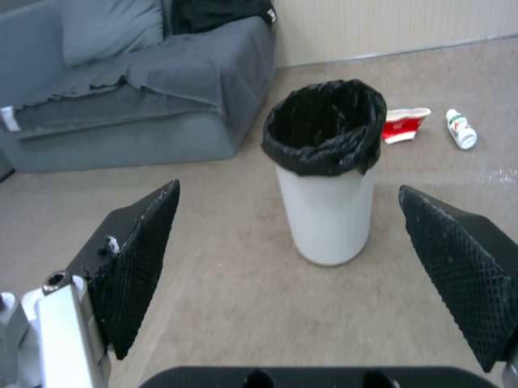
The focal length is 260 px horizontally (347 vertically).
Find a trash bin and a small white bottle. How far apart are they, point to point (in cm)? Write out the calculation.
Trash bin: pixel (333, 194), depth ≈ 51.5 cm
Small white bottle: pixel (464, 135), depth ≈ 75.6 cm
Difference in the image plane ≈ 46.9 cm
Depth difference = 75.6 − 51.5 = 24.1 cm
Straight-line distance = √(difference in the image plane² + depth difference²) = √(46.9² + 24.1²) = 52.7 cm
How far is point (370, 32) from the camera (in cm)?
135.5
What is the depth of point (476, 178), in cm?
68.8
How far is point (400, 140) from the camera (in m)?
0.869
